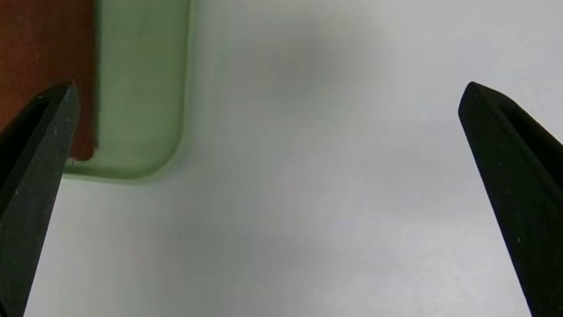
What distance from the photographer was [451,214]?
0.269 m

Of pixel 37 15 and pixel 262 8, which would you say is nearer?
pixel 37 15

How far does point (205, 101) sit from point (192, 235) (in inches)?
2.92

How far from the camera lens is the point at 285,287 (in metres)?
0.275

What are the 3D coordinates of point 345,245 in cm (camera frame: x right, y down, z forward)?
(3.3, 4.5, 27.2)

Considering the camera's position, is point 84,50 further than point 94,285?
No

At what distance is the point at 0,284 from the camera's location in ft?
0.262

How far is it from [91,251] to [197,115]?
3.90 inches

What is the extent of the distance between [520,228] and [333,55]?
6.96 inches

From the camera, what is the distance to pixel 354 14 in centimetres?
26.7

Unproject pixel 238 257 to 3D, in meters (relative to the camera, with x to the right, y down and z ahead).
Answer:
(-0.024, 0.053, 0.276)

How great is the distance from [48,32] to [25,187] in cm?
17.2

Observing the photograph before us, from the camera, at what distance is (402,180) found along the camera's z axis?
269mm

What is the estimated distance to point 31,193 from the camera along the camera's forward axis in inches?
3.66

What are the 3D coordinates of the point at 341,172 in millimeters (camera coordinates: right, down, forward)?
(30, 7, 271)

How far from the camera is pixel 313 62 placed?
0.269m

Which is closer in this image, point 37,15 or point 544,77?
point 37,15

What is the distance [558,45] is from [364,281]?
155 mm

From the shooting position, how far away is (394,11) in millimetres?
266

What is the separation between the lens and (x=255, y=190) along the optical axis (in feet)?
0.897

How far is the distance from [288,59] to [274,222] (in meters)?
0.088
